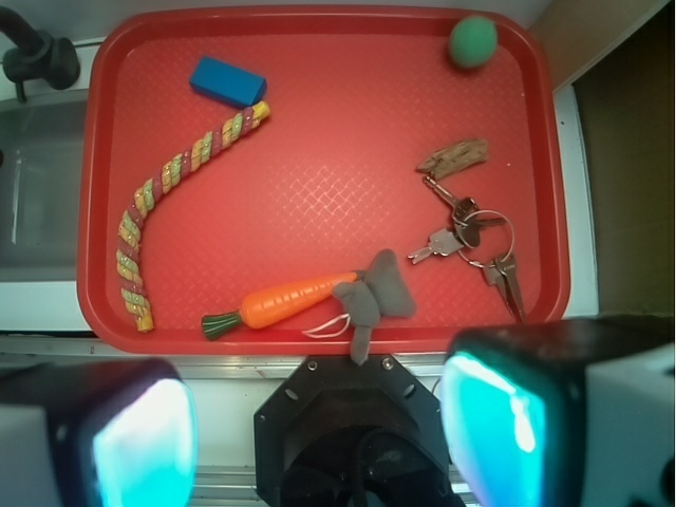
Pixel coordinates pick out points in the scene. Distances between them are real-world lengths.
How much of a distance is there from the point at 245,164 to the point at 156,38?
0.159 metres

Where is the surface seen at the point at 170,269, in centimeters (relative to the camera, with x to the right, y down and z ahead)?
(-13.3, 1.0, 30.6)

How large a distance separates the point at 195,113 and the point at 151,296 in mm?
172

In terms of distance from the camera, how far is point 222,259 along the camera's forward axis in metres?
0.307

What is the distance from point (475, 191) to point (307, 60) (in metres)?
0.199

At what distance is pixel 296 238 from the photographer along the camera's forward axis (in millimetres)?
310

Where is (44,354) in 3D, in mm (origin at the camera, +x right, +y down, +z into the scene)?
(-259, 90, 307)

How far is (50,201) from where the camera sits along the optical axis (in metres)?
0.319

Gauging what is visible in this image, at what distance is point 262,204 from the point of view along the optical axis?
1.023ft

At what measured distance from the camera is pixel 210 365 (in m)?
0.303

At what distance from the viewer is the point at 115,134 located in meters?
0.316

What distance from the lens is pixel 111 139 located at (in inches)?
12.39

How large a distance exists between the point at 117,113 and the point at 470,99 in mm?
335

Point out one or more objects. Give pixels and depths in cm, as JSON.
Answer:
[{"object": "tray", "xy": [317, 170], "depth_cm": 31.5}, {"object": "blue block", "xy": [226, 80], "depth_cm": 31.1}]

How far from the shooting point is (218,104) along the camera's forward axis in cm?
31.9
